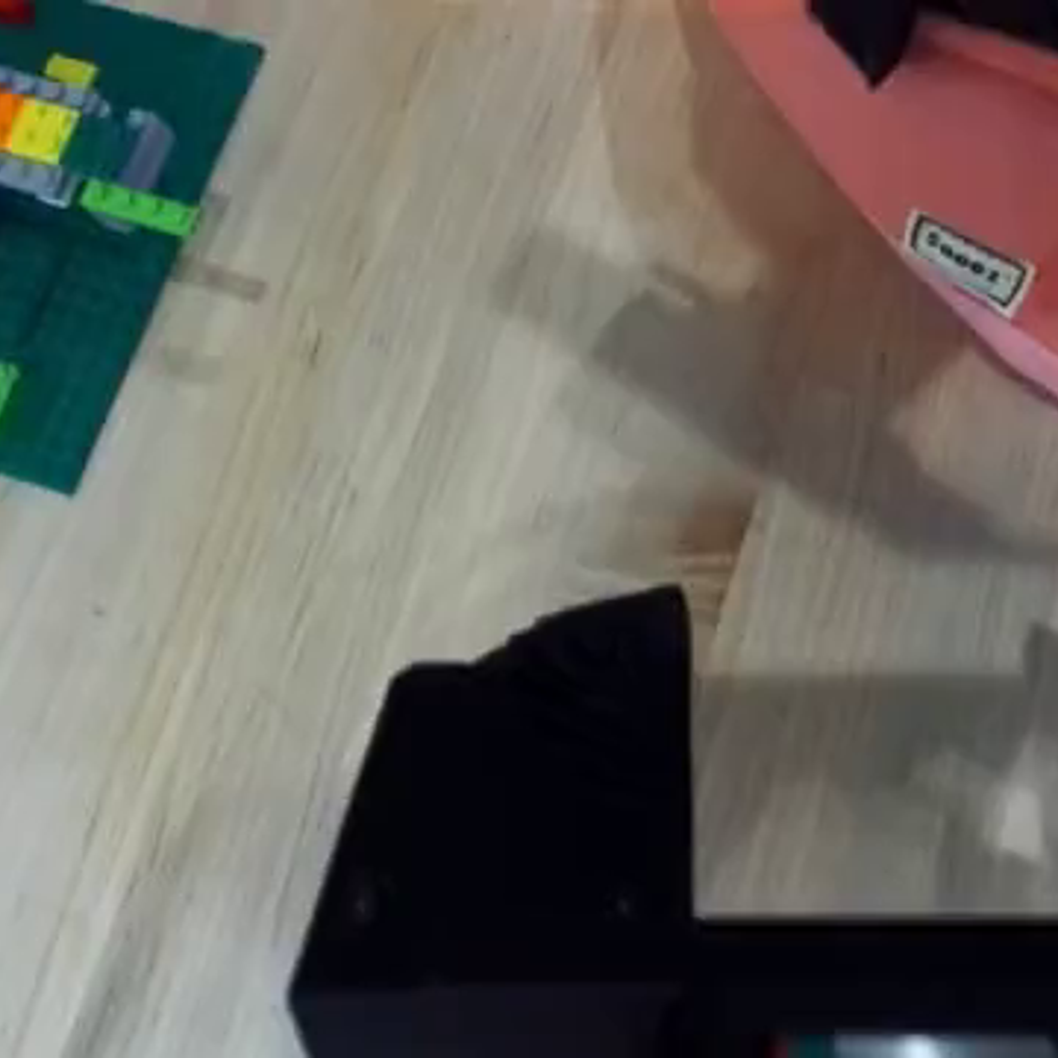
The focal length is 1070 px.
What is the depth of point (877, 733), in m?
0.30
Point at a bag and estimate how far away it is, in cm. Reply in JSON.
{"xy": [1050, 180], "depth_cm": 25.8}
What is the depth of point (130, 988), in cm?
29.8
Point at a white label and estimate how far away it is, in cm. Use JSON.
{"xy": [997, 277], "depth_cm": 28.5}
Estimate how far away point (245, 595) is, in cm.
31.9
